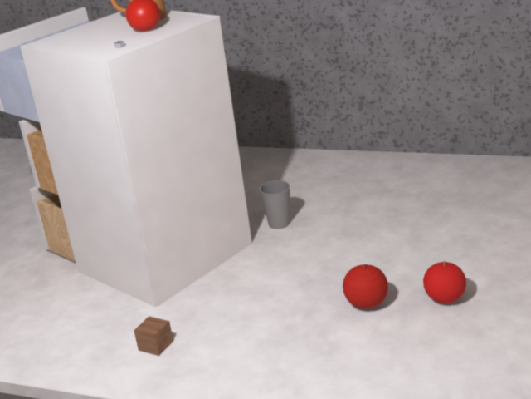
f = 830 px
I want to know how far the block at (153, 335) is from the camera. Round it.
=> 1.5m.
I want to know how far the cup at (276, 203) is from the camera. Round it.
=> 1.8m.
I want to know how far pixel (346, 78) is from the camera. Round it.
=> 2.1m.
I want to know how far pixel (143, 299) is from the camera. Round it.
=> 1.6m.
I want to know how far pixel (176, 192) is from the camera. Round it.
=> 1.6m.
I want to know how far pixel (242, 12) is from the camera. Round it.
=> 2.1m.
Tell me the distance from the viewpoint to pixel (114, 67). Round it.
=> 1.4m.
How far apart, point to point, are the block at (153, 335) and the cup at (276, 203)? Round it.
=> 0.5m.
